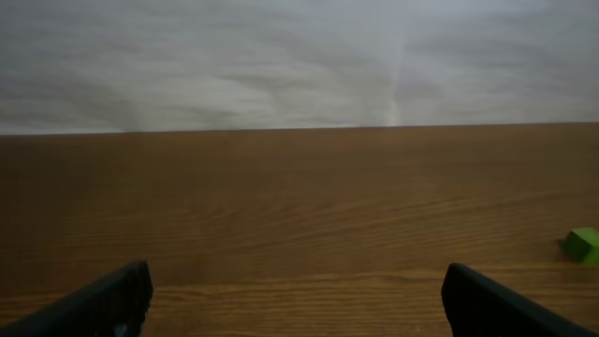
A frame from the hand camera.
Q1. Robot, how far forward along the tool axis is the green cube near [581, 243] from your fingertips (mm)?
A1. ~205 millimetres

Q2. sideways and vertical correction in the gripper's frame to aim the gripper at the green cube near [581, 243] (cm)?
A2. right by 30.1 centimetres; down by 14.4 centimetres

